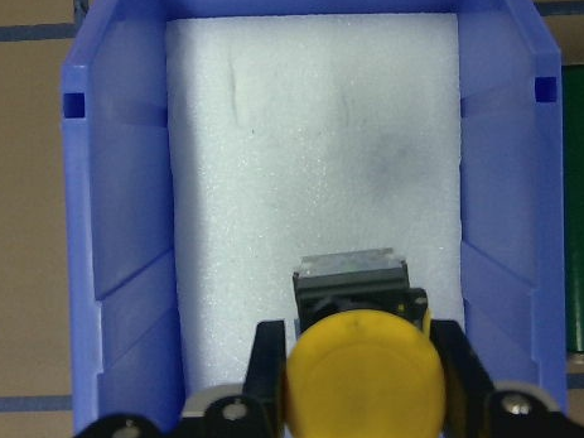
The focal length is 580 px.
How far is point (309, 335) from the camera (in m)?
0.134
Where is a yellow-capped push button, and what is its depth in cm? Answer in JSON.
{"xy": [365, 383], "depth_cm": 12.8}
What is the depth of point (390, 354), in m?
0.129
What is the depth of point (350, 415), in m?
0.129
